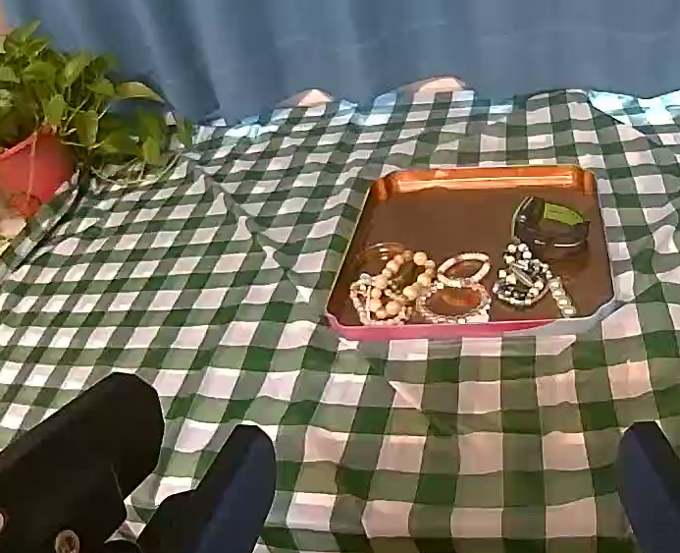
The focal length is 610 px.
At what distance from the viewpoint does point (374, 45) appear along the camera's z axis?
2.714 ft

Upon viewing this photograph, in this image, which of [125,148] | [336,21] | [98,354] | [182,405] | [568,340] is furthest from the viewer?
[125,148]

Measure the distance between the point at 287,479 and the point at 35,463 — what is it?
14.47 inches

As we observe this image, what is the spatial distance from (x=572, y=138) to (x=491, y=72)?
0.153 meters

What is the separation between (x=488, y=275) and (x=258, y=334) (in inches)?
8.58

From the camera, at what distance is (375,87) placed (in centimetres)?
86.6

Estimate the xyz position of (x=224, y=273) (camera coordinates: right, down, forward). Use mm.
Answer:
(-126, -3, 646)

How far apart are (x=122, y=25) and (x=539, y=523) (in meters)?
0.903

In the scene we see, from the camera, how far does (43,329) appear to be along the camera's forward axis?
65.7 centimetres

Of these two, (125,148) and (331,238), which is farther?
(125,148)

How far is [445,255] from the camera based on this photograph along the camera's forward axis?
580 millimetres

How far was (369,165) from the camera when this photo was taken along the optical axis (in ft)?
2.463

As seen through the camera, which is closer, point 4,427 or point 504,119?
point 4,427

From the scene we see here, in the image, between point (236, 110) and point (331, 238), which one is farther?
point (236, 110)

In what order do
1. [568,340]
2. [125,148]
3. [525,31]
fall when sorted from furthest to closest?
[125,148]
[525,31]
[568,340]

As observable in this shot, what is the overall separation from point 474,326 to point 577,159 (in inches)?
11.80

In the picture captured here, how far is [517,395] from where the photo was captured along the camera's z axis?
1.397ft

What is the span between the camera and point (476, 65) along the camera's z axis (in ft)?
2.558

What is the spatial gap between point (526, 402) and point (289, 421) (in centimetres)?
18.2

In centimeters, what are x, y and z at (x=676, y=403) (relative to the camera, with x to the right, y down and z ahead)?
(23.3, 9.1, 36.9)

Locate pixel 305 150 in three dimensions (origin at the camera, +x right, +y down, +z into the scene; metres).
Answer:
(-0.051, -0.175, 0.834)

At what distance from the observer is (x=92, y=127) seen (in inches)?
31.36

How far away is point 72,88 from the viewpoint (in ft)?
2.553
